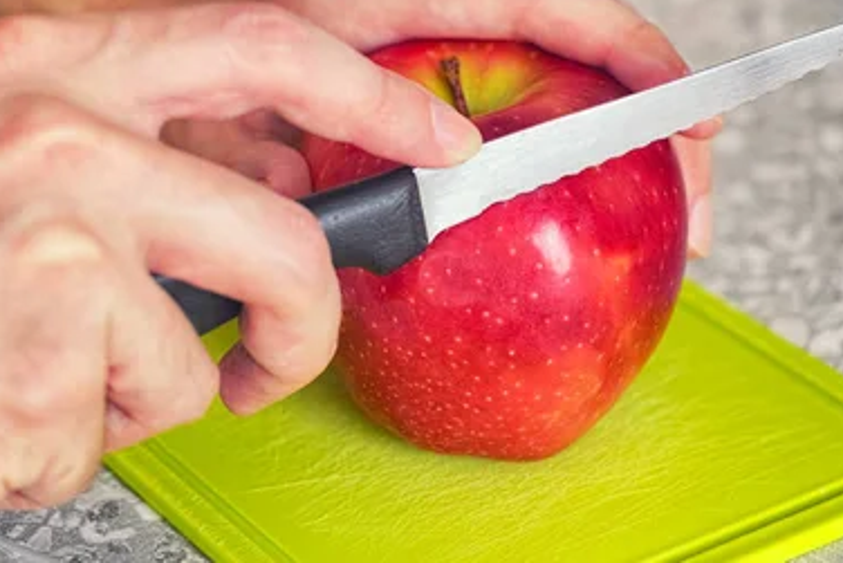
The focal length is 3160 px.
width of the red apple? I'd put it at 8.0 cm.
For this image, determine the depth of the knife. The camera is 65.5 cm from the knife.
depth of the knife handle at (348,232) 63.5 cm, roughly.
